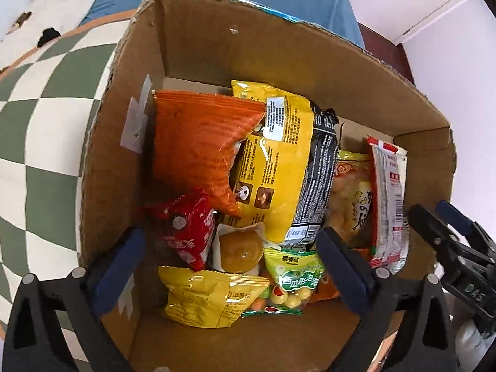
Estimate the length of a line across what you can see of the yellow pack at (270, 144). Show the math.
True span ≈ 12.2 cm
Opposite edges: (266, 237), (273, 87)
Span in the image = sqrt((273 - 266)^2 + (237 - 87)^2) = 150 px
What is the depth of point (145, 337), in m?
0.124
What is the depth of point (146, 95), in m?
0.128
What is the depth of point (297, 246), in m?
0.184
